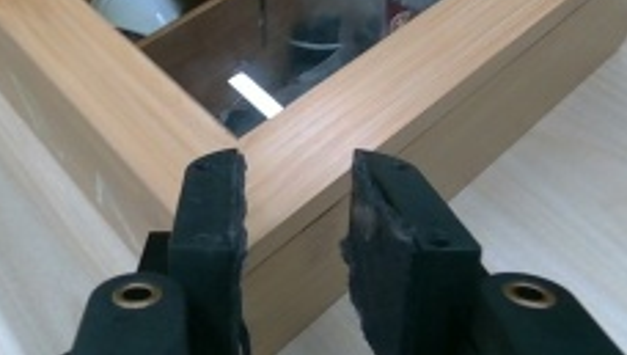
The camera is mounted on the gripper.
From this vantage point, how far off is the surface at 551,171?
Maybe 25.1 centimeters.
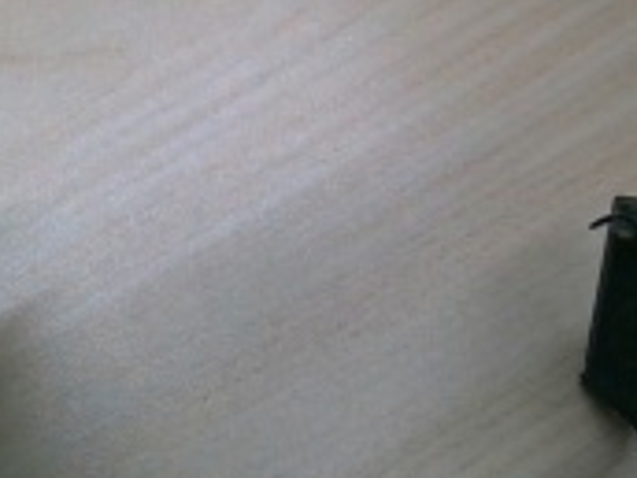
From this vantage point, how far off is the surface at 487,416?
Maybe 10.3 centimeters.
